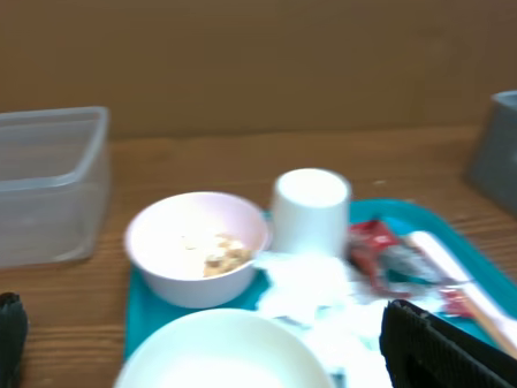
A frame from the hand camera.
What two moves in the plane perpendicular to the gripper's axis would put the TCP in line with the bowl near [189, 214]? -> 1.5 centimetres to the left; 11.9 centimetres down
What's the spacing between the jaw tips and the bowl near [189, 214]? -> 27.3 centimetres
